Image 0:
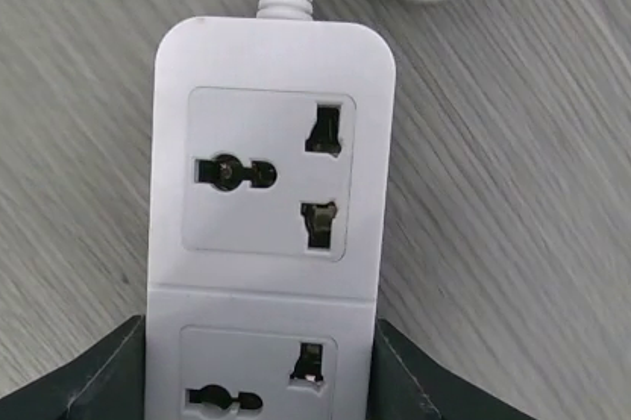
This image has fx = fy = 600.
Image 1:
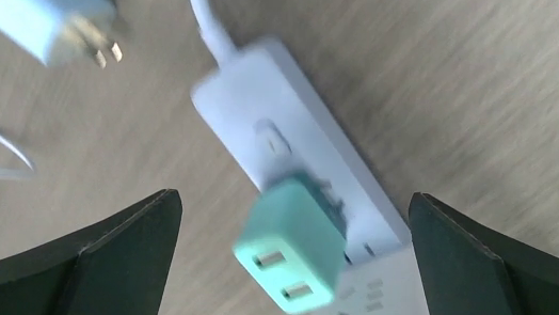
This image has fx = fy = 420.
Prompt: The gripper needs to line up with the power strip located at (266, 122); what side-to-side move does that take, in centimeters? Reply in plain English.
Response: From here, 1.2 centimeters to the left.

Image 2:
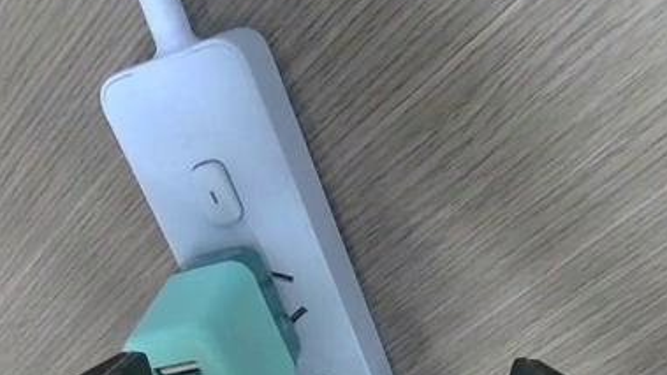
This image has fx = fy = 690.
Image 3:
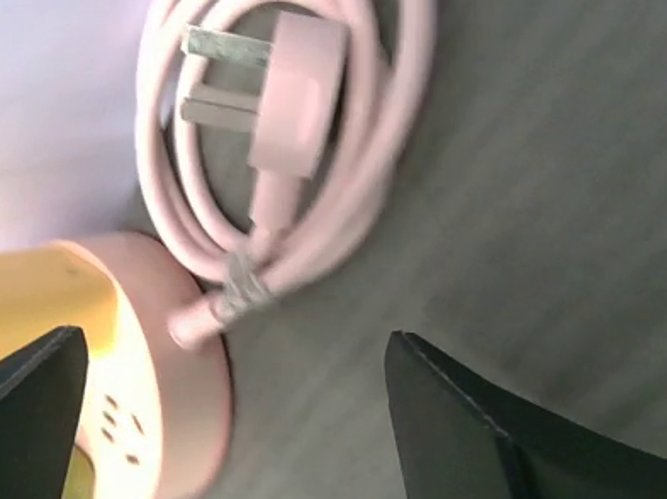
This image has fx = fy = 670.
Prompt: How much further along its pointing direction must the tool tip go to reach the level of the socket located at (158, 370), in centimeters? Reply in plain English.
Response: The socket located at (158, 370): 1.9 centimeters.

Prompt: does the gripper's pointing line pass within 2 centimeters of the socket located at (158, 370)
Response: No.

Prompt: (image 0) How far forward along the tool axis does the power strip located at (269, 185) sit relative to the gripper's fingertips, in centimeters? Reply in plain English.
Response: That'd be 0.7 centimeters.

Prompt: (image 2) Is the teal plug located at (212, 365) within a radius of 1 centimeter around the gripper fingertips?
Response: No.

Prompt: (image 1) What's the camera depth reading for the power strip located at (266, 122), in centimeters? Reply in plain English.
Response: The power strip located at (266, 122) sits about 17.9 centimeters away.

